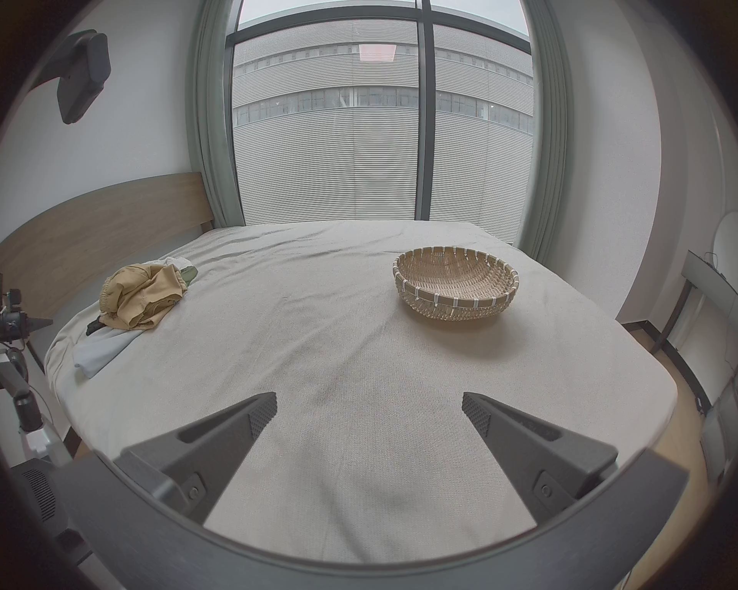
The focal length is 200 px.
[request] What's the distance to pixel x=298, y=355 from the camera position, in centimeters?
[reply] about 30.7 centimeters
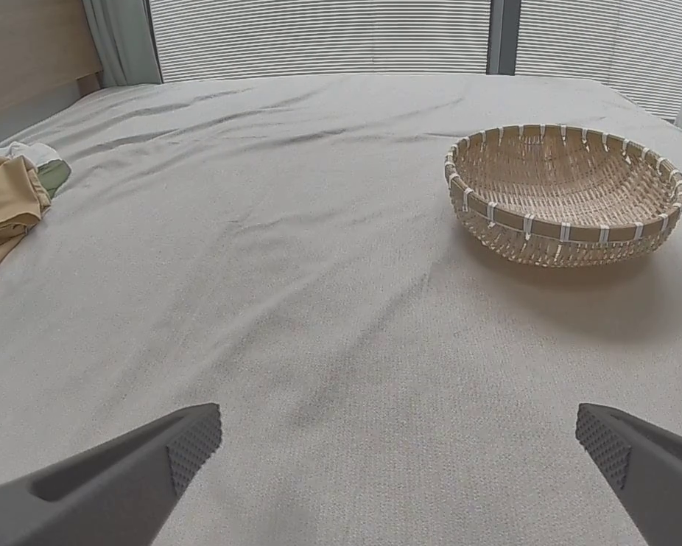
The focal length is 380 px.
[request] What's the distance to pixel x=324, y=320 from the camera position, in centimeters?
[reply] about 33.3 centimeters
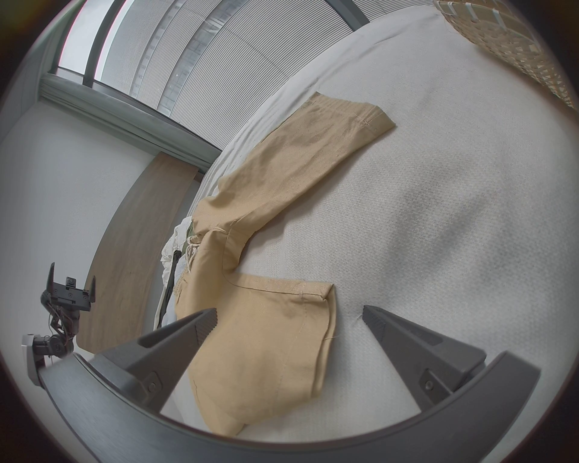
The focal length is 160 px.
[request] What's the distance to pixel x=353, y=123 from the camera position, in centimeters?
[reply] about 12.8 centimeters
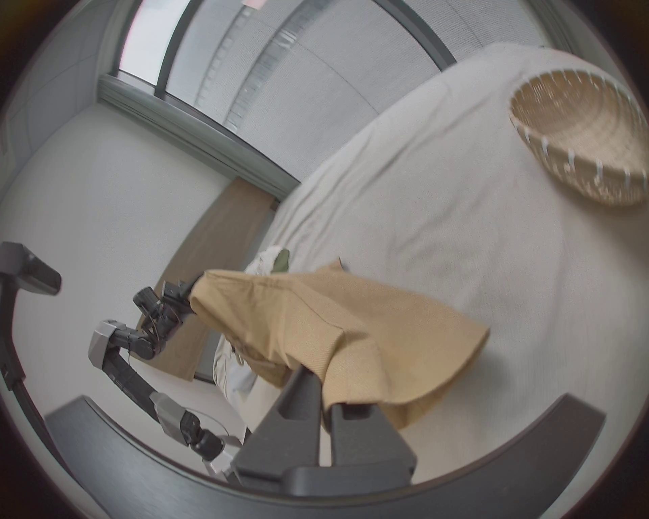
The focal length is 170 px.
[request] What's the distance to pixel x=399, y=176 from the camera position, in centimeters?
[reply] about 37.9 centimeters
